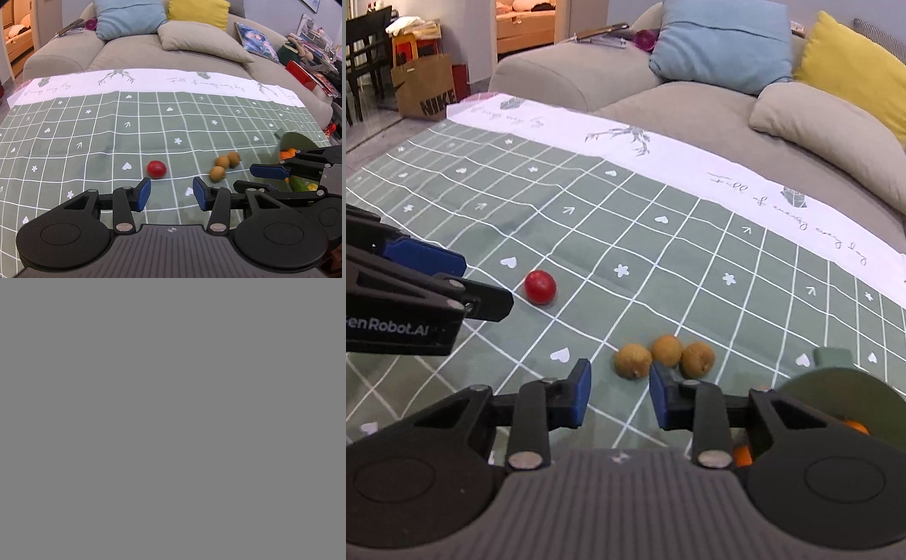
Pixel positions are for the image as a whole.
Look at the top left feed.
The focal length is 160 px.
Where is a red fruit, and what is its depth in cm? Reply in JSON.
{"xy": [156, 169], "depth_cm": 23.5}
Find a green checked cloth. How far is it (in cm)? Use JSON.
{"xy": [85, 133], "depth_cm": 28.0}
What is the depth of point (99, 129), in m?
0.29
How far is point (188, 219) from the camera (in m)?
0.21
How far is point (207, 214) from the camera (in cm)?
21.6
